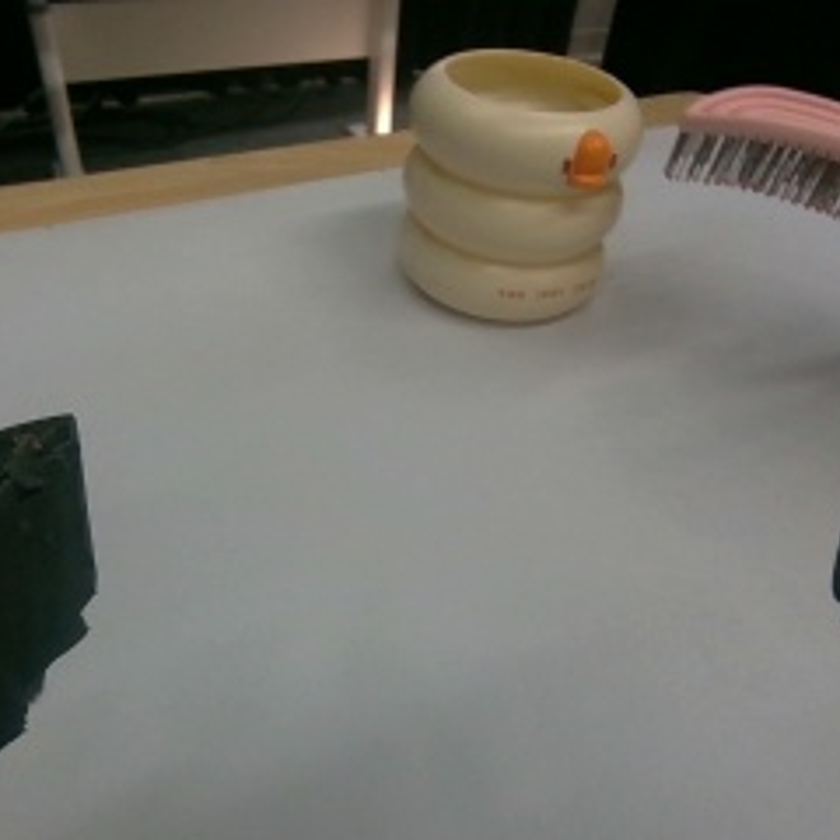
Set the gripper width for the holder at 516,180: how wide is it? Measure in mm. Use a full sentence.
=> The holder at 516,180 is roughly 99 mm across.
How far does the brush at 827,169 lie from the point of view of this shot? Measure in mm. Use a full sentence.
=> Looking through the camera, the brush at 827,169 is about 280 mm away.
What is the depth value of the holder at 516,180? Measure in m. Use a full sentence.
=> The holder at 516,180 has a depth from the camera of 0.311 m.
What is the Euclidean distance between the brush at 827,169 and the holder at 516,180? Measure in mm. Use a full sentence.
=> The distance of the brush at 827,169 from the holder at 516,180 is about 115 mm.
